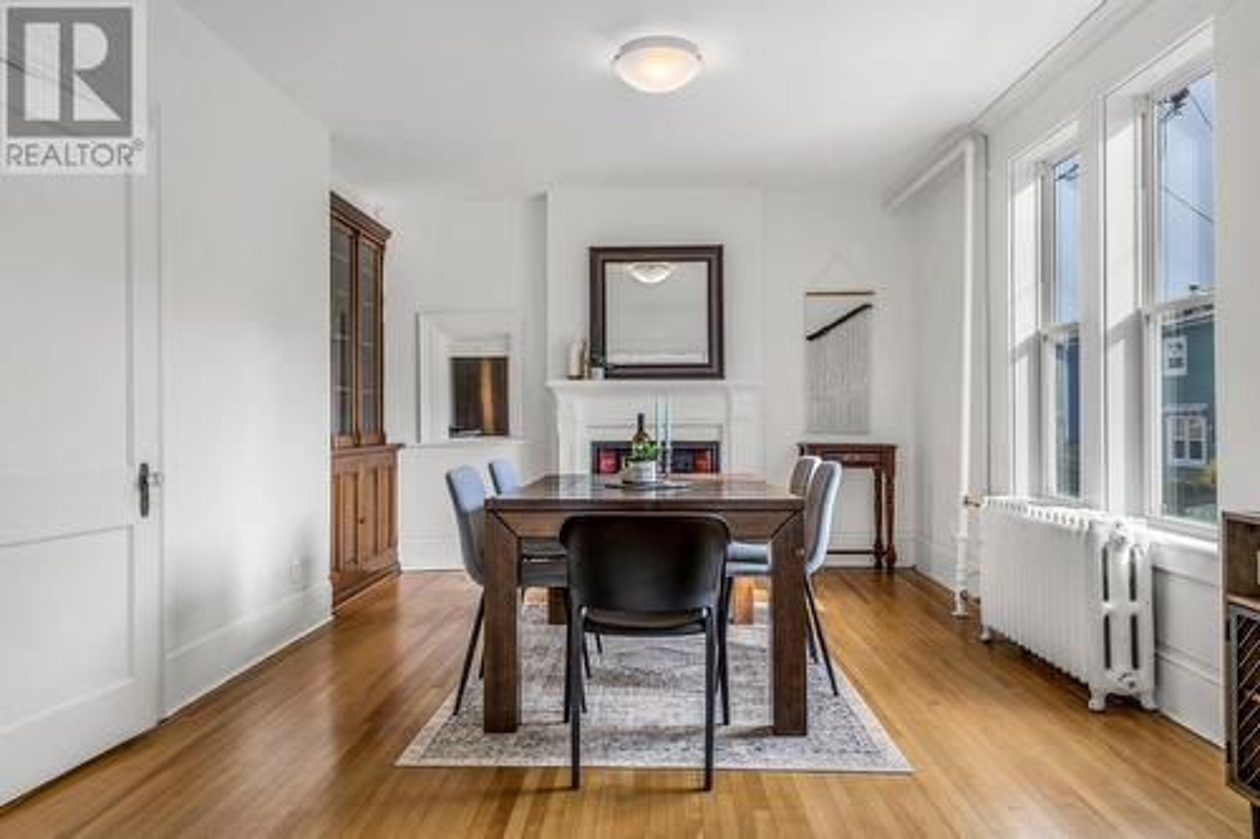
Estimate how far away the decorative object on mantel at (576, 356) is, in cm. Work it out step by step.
Opposite edges: (578, 338), (577, 379)
Real size ≈ 30.4 cm
Apparent size = sqrt((578 - 577)^2 + (379 - 338)^2) = 41 px
Focal length ≈ 780 px
Distance = focal length * real size / apparent size = 780 * 30.4 / 41 = 578.3 cm
